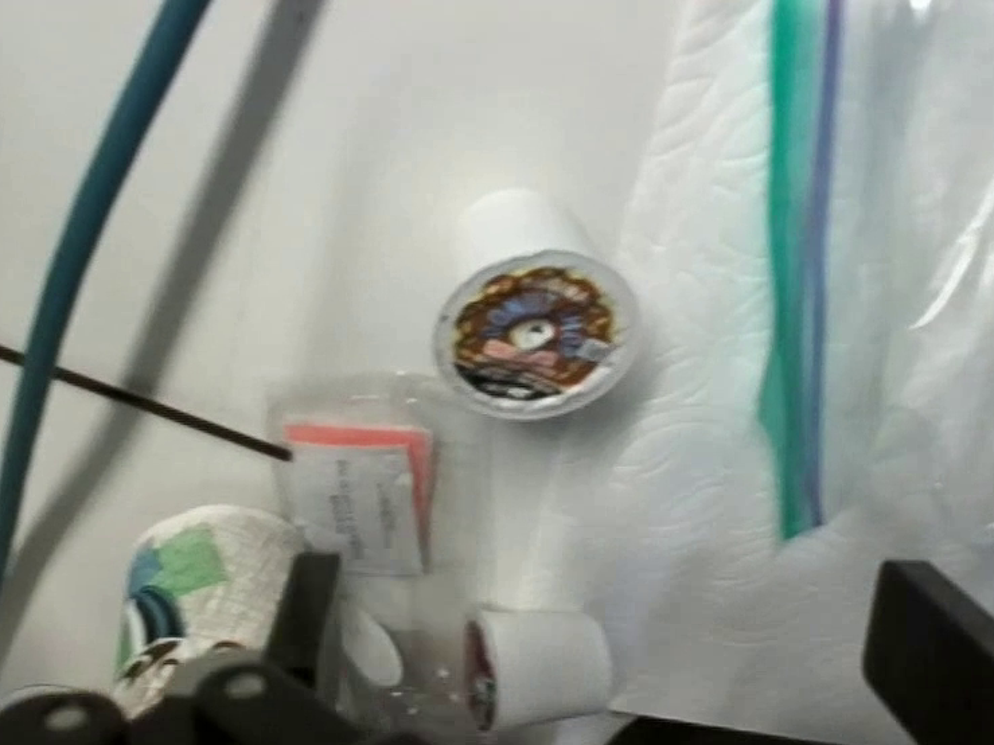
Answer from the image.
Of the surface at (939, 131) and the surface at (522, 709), the surface at (939, 131) is lower.
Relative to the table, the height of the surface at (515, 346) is 1.8 inches.
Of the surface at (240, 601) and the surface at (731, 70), the surface at (731, 70) is lower.
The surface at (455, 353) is 1.8 inches above the table.
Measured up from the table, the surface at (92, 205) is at 1.1 inches.
